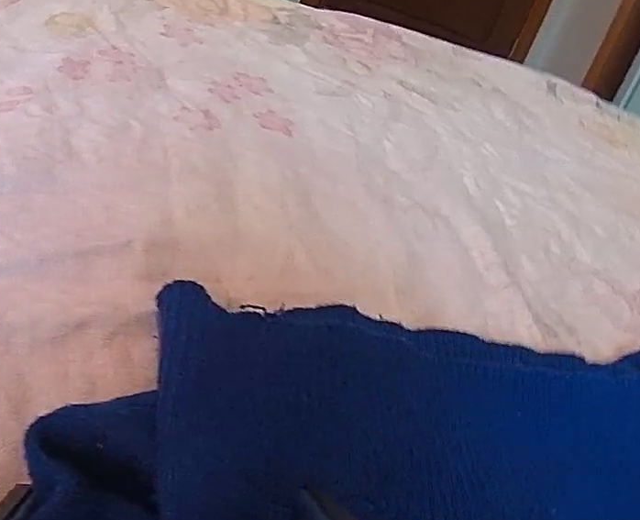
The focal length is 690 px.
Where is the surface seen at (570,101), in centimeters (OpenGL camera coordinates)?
(26.4, 16.4, -66.2)

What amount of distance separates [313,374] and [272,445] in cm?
3.3

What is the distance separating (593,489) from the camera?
210 mm

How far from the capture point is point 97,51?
351 mm

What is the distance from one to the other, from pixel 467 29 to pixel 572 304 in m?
2.48

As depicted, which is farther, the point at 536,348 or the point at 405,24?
the point at 405,24

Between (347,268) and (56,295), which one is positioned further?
(347,268)

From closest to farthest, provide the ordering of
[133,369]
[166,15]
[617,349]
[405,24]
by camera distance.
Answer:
[133,369] < [617,349] < [166,15] < [405,24]

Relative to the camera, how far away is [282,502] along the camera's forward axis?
0.15 m

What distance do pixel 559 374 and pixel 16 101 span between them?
0.26 m

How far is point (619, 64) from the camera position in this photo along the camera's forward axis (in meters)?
1.42

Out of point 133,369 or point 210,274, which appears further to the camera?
point 210,274

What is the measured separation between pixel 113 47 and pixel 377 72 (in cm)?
20.1

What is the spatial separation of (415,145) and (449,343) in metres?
0.20

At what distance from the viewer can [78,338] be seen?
0.625ft

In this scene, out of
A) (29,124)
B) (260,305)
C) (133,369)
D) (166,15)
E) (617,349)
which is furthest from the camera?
(166,15)

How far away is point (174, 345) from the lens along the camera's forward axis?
18.8cm

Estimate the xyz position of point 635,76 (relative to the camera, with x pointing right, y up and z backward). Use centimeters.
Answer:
(72.4, 41.5, -138.6)

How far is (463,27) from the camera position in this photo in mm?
2580

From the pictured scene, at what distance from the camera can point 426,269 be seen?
0.30m

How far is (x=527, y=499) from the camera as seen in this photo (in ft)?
0.62

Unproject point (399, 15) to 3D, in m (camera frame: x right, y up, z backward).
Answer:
(0.331, 0.924, -2.482)

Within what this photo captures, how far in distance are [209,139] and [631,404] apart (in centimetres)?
22.0
